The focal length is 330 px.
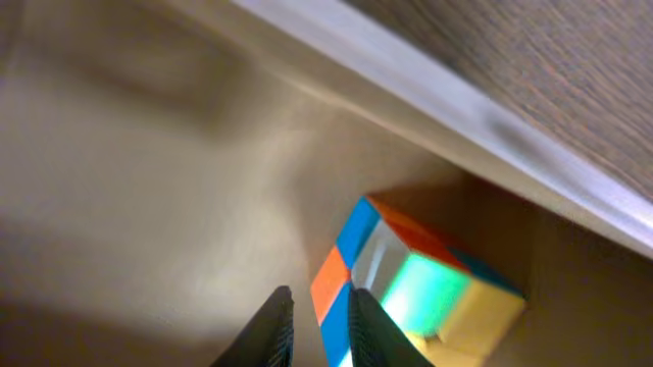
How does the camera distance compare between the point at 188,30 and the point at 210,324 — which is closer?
the point at 188,30

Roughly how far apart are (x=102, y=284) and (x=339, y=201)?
103mm

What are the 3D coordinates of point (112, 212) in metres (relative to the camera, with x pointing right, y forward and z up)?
(-0.081, 0.127, -0.012)

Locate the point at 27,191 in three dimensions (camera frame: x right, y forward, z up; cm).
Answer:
(-10.8, 11.9, -0.3)

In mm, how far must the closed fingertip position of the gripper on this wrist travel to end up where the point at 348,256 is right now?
37

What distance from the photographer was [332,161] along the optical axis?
0.136 meters

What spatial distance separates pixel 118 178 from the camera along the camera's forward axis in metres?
0.124

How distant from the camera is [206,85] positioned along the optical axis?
0.394ft

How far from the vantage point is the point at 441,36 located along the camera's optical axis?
0.429 feet

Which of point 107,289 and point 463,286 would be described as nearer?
point 463,286

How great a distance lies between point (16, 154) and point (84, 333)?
78 millimetres

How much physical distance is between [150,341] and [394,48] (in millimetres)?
162

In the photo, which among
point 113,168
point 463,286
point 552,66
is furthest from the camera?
point 552,66

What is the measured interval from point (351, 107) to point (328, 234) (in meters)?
0.055

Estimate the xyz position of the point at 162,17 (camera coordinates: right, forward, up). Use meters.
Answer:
(-0.055, 0.112, 0.056)

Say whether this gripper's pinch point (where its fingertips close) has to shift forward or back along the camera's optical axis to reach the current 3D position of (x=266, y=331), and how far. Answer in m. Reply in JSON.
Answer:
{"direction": "back", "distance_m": 0.029}

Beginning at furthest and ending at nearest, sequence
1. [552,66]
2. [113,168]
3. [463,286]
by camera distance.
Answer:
[552,66] → [113,168] → [463,286]

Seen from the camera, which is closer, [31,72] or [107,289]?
[31,72]

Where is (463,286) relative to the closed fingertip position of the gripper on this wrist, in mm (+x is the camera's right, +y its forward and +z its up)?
(43, 7, 3)

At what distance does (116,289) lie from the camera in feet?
0.446

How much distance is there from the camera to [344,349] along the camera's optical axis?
0.107 meters

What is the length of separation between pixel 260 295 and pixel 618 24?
19.7 centimetres

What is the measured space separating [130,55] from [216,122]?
0.036 metres

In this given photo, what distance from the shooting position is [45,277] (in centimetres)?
12.9

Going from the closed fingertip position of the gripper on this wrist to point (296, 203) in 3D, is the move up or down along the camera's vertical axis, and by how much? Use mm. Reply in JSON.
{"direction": "up", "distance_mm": 26}

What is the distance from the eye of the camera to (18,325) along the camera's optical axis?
0.436 ft

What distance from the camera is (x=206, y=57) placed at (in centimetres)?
11.8
